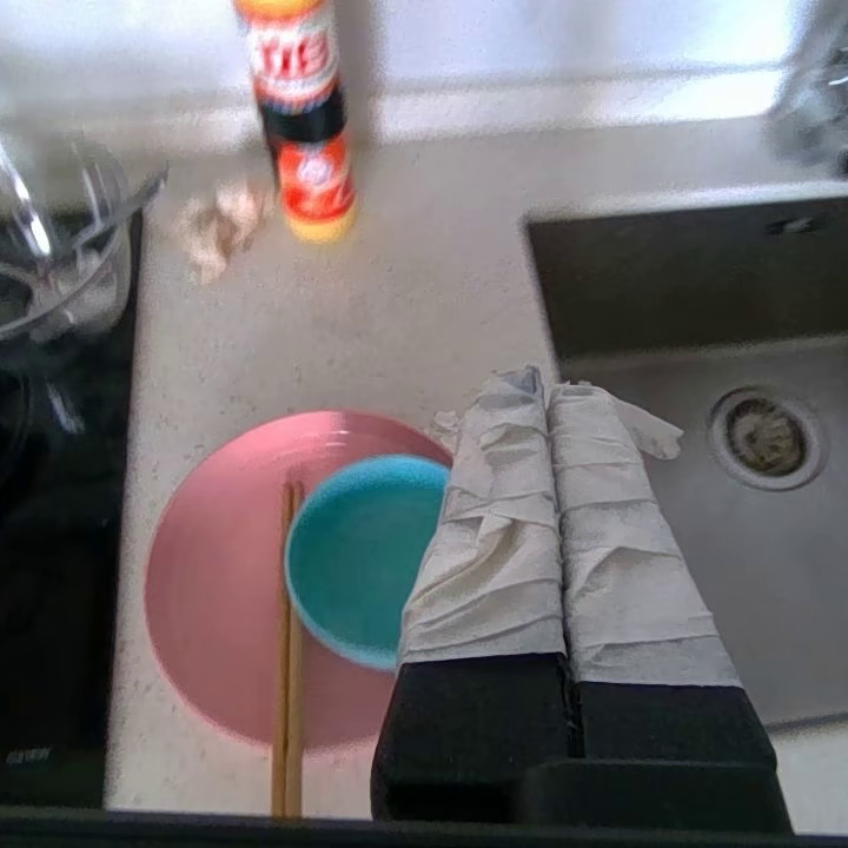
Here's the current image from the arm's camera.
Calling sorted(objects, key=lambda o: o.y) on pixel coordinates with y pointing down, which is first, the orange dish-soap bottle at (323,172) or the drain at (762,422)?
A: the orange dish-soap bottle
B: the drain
A: the orange dish-soap bottle
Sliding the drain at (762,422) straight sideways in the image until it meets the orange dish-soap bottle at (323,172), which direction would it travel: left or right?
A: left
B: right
A: left
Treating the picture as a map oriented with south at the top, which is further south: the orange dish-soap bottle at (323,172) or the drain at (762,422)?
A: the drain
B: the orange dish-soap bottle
B: the orange dish-soap bottle
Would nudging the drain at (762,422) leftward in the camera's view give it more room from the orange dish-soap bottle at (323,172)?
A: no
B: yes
A: no
